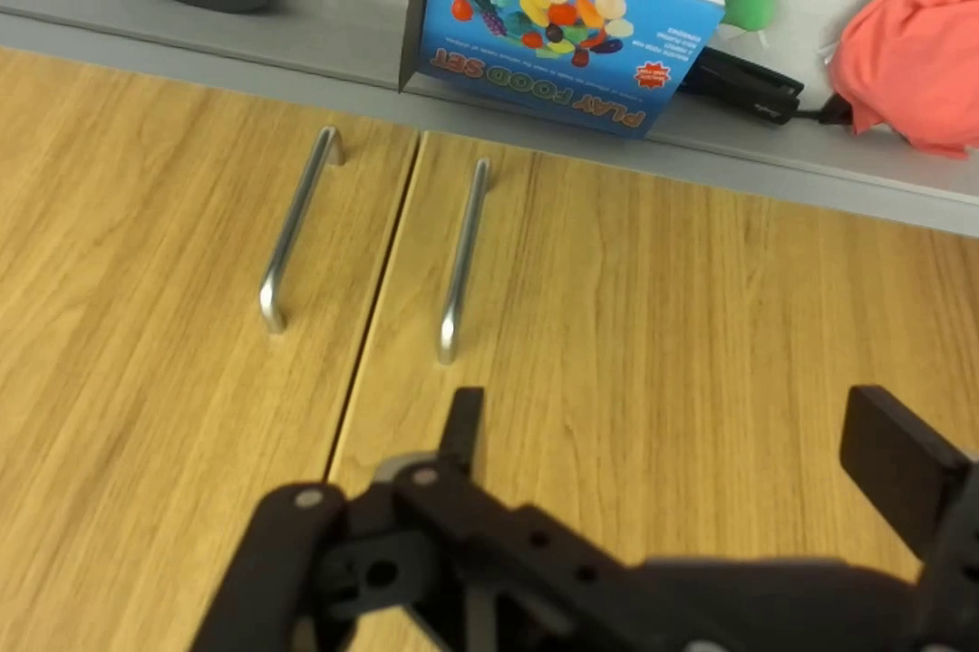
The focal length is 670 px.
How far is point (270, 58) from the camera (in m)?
0.83
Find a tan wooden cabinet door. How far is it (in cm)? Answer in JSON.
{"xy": [692, 299], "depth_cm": 33.9}
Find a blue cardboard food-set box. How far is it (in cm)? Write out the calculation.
Position in the image: (565, 63)
Edges: (402, 69), (689, 69)
Span in the image = 689 - 402 = 287 px
Actual span ≈ 30.6 cm
Depth = focal length · actual span / span in the image = 670 · 30.6 / 287 = 71.4 cm
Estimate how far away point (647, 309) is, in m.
0.33
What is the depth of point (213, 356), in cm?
29.0
